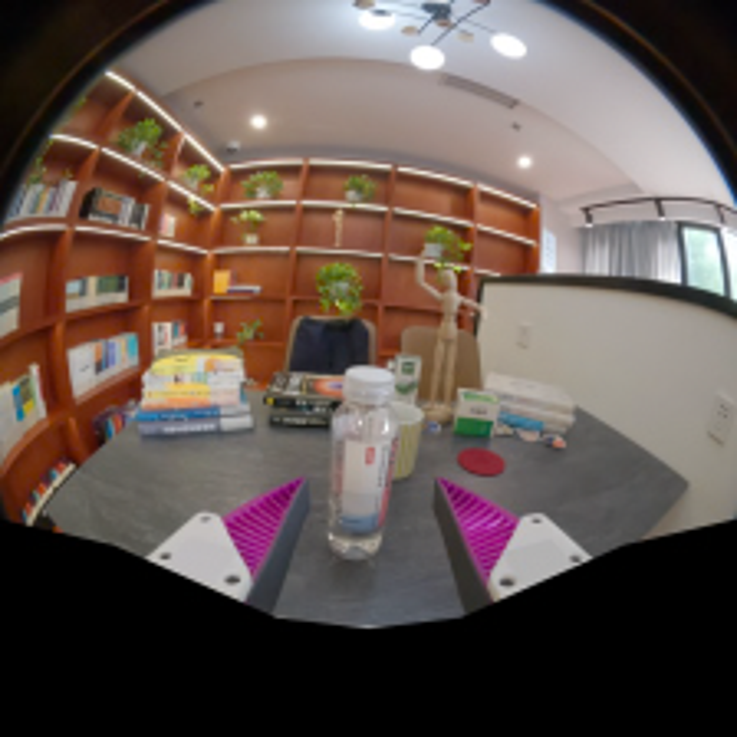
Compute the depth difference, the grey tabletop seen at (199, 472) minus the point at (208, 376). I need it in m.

-0.173

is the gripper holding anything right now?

no, its fingers are open and not touching anything, though a bottle stands between them.

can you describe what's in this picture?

a fisheye view of a room with wooden bookshelves and potted plants, where a gripper with two fingers is in front of a dark grey table with a bottle, stacks of books, a cup and a wooden figure on it.

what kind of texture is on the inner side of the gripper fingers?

magenta parallel ridges

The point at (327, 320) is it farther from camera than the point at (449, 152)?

no

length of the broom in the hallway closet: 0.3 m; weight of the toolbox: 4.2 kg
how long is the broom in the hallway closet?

0.3 m

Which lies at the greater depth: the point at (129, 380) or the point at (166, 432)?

point at (129, 380)

